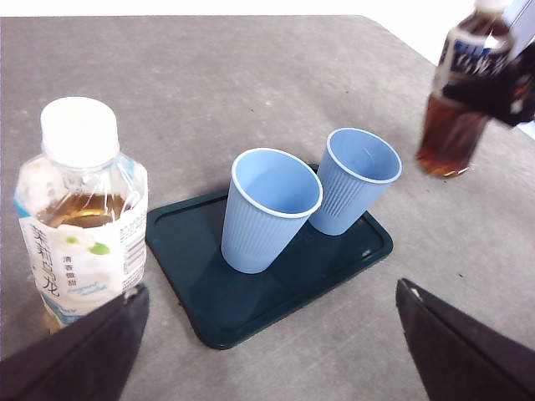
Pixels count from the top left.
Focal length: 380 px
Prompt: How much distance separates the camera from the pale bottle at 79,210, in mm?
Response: 179 millimeters

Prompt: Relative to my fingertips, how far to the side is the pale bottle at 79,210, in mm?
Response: Left: 92 millimeters

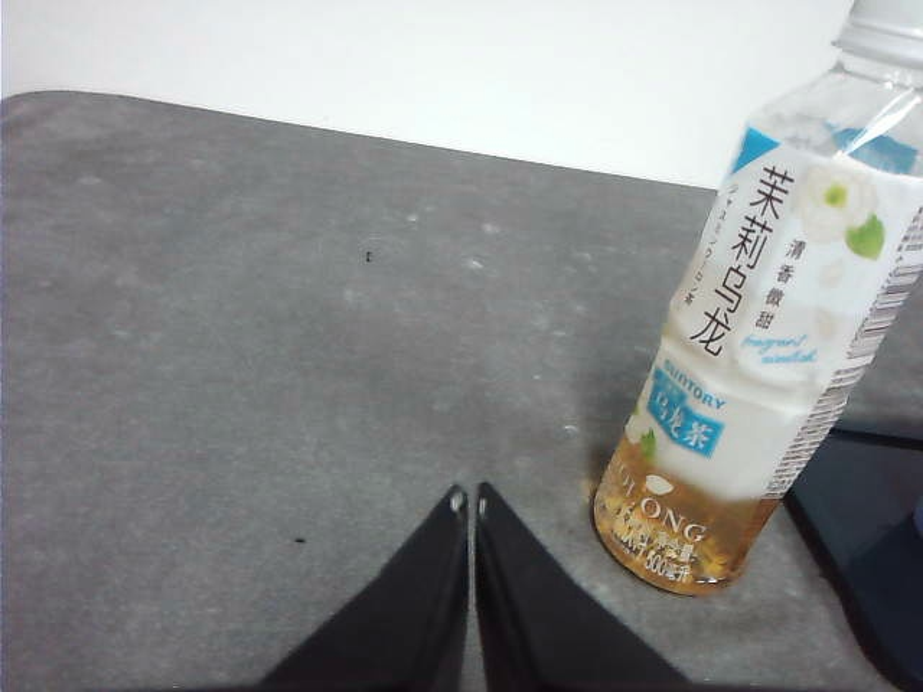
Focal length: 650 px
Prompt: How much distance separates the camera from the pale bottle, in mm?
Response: 195 millimeters

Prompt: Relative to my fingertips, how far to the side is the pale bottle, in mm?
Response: Right: 86 millimeters

